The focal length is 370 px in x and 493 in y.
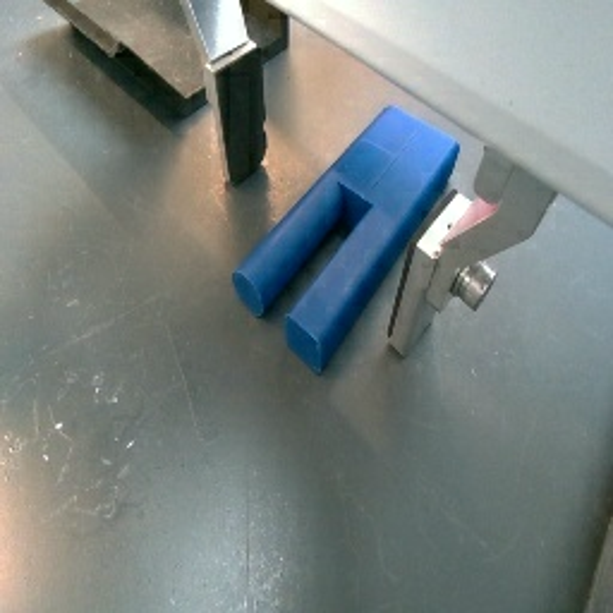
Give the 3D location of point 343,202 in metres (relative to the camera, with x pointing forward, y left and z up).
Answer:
(0.149, -0.018, 0.031)

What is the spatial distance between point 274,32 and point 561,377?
0.198 metres

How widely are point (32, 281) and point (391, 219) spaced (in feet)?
0.451

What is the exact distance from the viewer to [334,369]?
12.6 centimetres

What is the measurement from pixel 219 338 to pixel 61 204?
92 mm

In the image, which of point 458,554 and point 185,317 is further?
point 185,317

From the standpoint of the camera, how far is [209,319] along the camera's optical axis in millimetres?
135

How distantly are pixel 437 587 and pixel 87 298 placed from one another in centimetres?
13.5

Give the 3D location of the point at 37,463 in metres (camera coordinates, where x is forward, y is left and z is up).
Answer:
(0.111, 0.078, -0.035)

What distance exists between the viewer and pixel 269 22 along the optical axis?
220 mm

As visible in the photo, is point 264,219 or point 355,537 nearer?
point 355,537

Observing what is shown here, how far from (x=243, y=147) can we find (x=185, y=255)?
4.9 cm

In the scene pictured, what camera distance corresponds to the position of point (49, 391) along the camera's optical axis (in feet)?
0.398

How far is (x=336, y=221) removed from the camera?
0.488ft

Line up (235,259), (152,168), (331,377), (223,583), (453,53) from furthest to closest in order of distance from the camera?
(152,168), (235,259), (331,377), (223,583), (453,53)

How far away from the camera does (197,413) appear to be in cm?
11.9

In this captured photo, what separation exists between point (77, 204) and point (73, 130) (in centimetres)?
4.5

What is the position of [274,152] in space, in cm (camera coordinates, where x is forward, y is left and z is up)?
(17.9, 1.2, 5.6)

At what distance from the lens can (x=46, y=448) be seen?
0.113 m

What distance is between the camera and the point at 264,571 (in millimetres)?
98

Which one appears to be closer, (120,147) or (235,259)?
(235,259)

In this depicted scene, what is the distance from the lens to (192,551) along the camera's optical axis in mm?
100

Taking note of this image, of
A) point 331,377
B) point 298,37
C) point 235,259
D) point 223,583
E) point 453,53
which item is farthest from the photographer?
point 298,37
